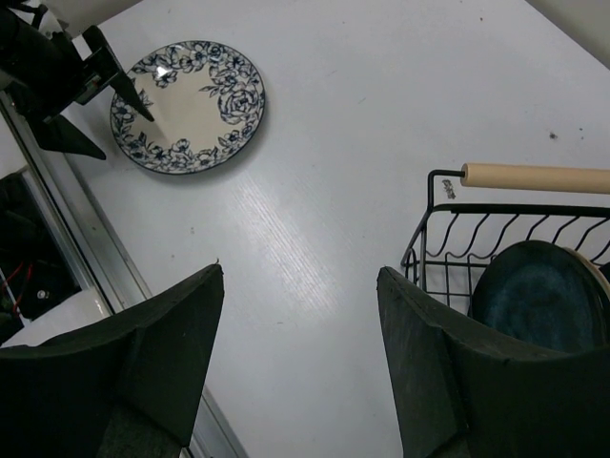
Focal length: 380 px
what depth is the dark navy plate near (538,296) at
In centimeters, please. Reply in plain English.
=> From where the picture was taken, the dark navy plate near (538,296) is about 34.0 cm away.
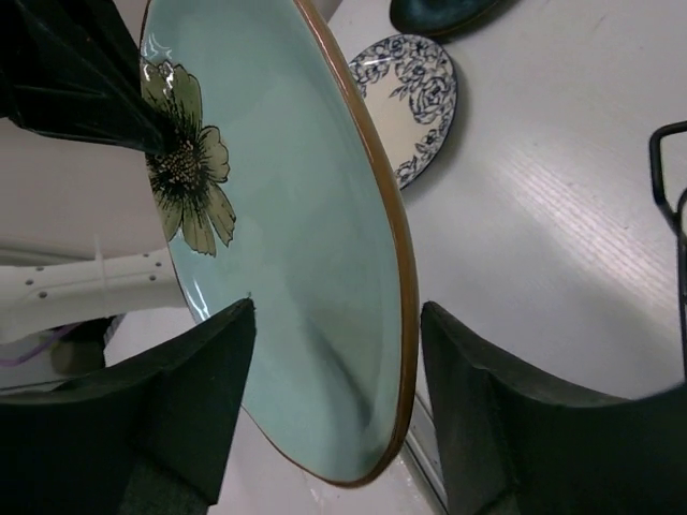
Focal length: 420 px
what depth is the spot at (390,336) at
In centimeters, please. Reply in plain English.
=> From where the picture was taken, the spot at (390,336) is about 12.1 cm away.
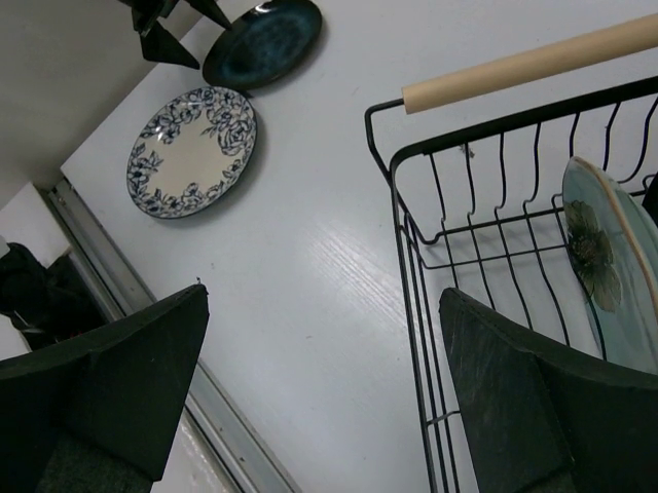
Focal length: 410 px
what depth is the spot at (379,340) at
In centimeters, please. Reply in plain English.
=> From where the picture was taken, the spot at (379,340) is about 41.4 cm away.
